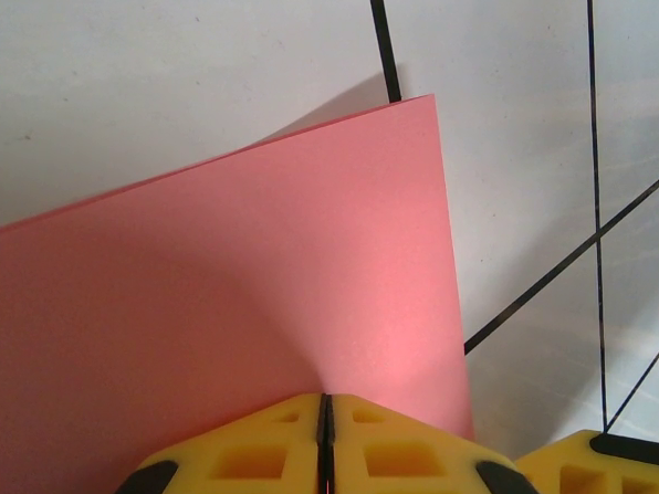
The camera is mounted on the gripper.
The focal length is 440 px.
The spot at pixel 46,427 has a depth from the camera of 6 centimetres.
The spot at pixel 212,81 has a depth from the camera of 7 centimetres.
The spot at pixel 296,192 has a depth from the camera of 8 centimetres.
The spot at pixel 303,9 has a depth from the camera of 8 centimetres.
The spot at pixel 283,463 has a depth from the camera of 7 centimetres.
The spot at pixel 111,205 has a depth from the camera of 6 centimetres.
